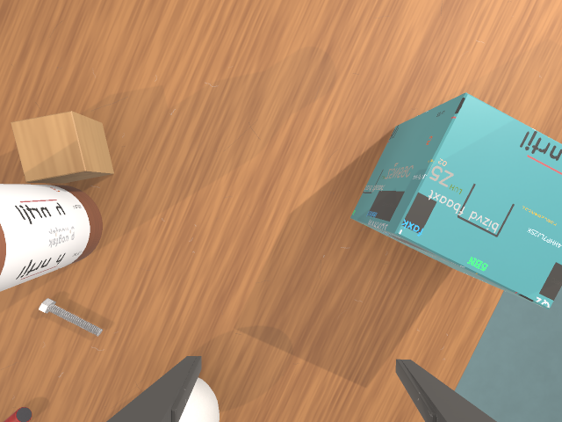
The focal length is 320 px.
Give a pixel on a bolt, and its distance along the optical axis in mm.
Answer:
(68, 316), 202 mm

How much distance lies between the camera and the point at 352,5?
0.660 feet

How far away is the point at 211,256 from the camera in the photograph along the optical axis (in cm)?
20.9

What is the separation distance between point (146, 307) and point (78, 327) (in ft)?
0.150

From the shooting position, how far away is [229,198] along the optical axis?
20.6 cm

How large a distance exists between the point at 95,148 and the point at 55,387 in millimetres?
161

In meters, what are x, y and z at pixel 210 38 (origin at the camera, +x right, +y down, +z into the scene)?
(-0.044, -0.108, 0.199)

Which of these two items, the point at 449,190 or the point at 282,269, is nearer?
the point at 449,190

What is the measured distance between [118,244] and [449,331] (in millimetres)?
231

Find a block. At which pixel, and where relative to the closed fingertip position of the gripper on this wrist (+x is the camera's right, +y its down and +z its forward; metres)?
[61, 148], offset (-0.123, -0.094, 0.042)

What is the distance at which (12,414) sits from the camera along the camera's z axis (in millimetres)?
203

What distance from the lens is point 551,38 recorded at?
20.8cm

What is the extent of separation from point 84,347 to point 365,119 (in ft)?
0.780

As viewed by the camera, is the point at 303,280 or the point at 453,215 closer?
the point at 453,215

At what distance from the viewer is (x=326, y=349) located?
0.711 ft

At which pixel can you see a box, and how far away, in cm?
[473,196], 13.7 cm

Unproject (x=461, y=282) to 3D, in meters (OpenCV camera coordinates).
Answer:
(0.124, 0.049, 0.217)

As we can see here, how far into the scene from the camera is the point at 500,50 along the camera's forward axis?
0.207 metres

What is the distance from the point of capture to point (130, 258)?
206 millimetres
